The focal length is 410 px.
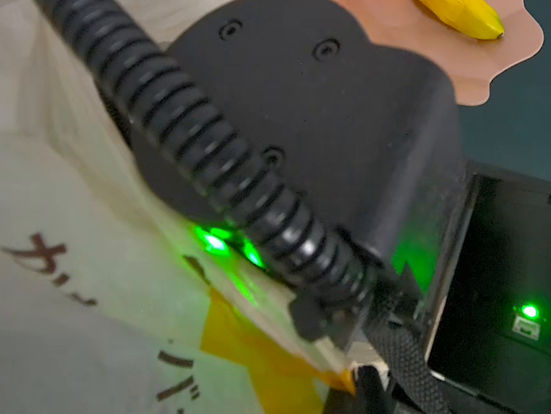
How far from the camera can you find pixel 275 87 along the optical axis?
0.091 meters

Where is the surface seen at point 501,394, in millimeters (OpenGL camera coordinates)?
(64, -49, -108)

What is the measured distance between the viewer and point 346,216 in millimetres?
72

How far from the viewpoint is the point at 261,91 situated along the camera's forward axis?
0.092m

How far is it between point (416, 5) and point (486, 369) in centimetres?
31.3

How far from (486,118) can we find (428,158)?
1.125ft

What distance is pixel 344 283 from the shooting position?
72mm

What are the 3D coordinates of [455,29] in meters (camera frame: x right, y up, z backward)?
(0.160, 0.148, -0.327)

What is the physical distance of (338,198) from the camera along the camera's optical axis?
0.243 feet

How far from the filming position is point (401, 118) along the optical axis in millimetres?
74

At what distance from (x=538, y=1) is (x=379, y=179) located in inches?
18.63

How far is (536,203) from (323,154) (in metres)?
0.087

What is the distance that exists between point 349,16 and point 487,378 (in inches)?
3.96

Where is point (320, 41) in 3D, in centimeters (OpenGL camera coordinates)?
(1.1, 3.6, -9.1)

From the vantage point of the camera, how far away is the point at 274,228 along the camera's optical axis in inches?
2.65

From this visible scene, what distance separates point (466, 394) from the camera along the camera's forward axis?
0.118m

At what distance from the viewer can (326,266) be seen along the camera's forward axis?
0.069 m
